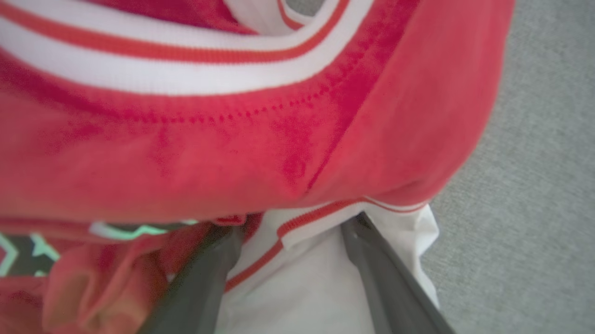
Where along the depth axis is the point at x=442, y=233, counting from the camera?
78 mm
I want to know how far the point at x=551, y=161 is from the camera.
77 mm
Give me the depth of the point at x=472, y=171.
76 mm
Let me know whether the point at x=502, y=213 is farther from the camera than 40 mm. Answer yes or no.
yes
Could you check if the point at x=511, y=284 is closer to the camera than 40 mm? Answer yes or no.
no
